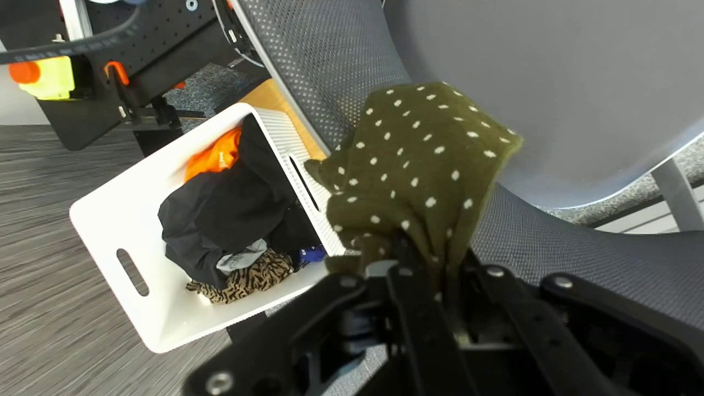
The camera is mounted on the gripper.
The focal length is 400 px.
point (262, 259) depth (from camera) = 736 mm.
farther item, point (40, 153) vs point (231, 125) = Point (40, 153).
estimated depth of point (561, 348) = 86 mm.
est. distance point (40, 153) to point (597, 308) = 1161 mm.
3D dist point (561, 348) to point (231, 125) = 642 mm.
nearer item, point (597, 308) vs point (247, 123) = Point (597, 308).
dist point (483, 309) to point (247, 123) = 576 mm.
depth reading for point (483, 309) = 125 mm.
